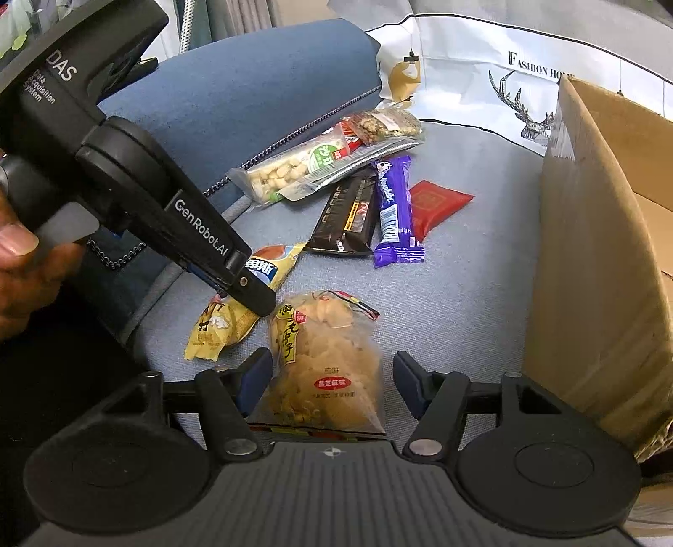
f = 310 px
1. Work out how far point x=192, y=113 is from the camera's viewpoint. No need to be exact. Answer in a sentence.
From the viewpoint of this photo, point x=192, y=113 is 22 cm away.
2. Give a pixel on a grey sofa cushion, and its distance along the optical axis in cm. It may not be in the frame, in which case answer skip.
x=462, y=303, 21 cm
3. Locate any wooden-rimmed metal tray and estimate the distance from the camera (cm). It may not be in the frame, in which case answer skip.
skip
